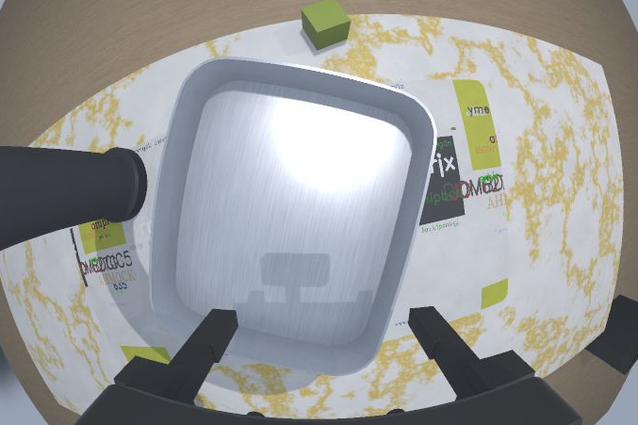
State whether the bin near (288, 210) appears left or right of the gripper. Left.
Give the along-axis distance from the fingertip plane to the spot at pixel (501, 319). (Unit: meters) 0.136 meters more.
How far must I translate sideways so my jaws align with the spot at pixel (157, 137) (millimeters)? Best guess: 190 millimeters to the left.
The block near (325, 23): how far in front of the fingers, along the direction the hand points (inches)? I'd say 4.0 inches.
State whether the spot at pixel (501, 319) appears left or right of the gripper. I'm going with right.
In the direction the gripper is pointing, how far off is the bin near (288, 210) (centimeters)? The bin near (288, 210) is 13.0 centimeters ahead.
